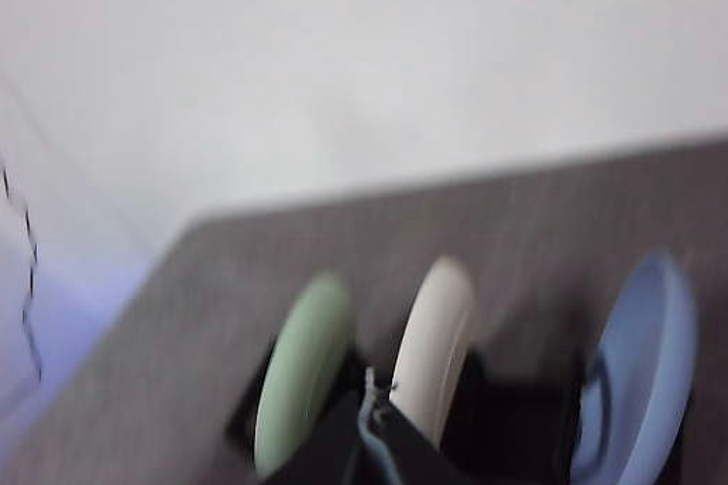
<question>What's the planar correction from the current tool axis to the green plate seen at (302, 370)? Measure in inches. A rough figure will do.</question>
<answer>In the tool frame, pointing the fingers straight at the green plate seen at (302, 370) calls for a shift of 2 inches to the left and 7 inches down.</answer>
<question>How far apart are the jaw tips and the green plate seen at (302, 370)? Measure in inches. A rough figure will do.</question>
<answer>Measured from the fingertips, the green plate is 16 inches away.</answer>
